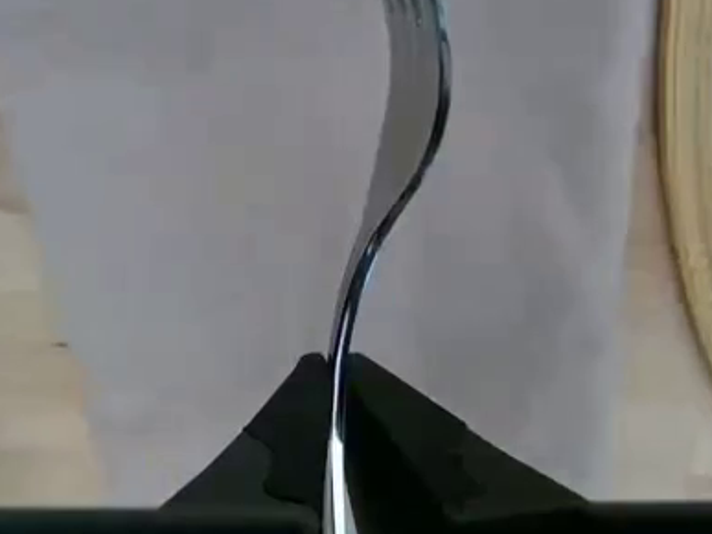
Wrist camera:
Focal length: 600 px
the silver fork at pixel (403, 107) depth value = 12.9 cm.
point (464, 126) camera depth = 13.1 cm.
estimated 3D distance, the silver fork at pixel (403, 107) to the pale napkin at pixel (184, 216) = 5.4 cm.
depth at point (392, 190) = 13.5 cm.
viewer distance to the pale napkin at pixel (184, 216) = 13.5 cm.
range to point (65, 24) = 12.0 cm.
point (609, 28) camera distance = 12.7 cm.
